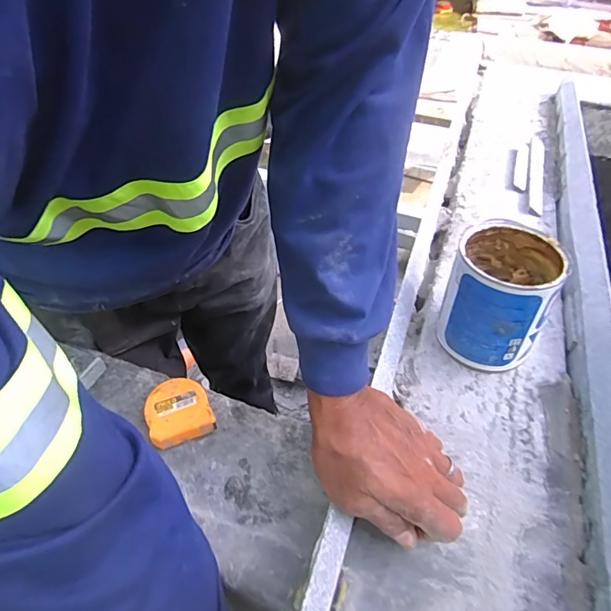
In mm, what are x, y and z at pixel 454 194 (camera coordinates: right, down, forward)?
(245, -184, 721)

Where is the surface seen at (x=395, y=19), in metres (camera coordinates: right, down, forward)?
(0.049, -0.157, 0.236)

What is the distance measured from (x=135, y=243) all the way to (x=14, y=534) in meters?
0.242

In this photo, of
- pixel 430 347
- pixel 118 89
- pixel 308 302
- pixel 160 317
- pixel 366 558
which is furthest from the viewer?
pixel 160 317

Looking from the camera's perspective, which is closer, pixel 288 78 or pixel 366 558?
pixel 288 78

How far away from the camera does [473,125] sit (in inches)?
35.16

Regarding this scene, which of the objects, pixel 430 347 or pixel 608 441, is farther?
pixel 430 347

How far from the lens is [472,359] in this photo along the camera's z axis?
0.480m

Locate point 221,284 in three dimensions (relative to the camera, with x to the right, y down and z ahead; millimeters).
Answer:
(-110, -29, 574)

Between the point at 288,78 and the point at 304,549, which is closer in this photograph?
the point at 288,78

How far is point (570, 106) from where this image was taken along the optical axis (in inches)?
33.98

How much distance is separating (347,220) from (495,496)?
28.1 centimetres

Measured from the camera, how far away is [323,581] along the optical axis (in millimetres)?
317

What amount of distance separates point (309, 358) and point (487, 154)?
665mm

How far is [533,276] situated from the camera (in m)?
0.475

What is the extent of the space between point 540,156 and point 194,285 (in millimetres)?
667

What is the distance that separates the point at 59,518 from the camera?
0.218 m

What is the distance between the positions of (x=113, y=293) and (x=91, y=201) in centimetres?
18.1

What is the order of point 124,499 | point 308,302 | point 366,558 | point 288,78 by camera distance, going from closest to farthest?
point 124,499 → point 288,78 → point 308,302 → point 366,558

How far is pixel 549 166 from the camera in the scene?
0.790 m

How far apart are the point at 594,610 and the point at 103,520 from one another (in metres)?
0.353

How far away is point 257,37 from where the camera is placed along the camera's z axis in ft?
0.799

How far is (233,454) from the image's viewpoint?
0.421 metres
